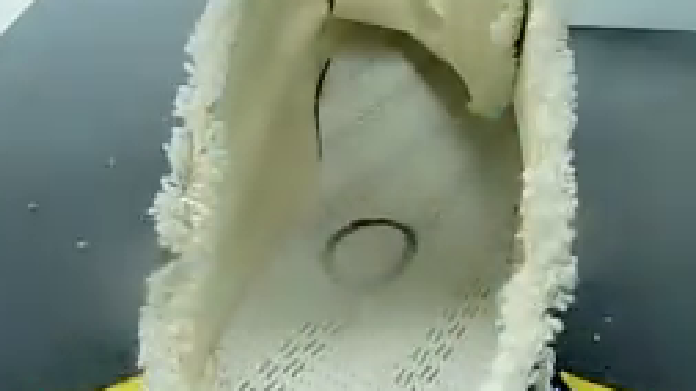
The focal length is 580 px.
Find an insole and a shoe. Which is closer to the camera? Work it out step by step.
Insole: at (353, 353), depth ~ 11.9 cm
Shoe: at (367, 205), depth ~ 16.8 cm
Compare the depths: 11.9 < 16.8
Closer: insole
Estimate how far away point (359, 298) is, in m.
0.134
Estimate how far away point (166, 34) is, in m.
0.336
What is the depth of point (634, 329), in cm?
14.3
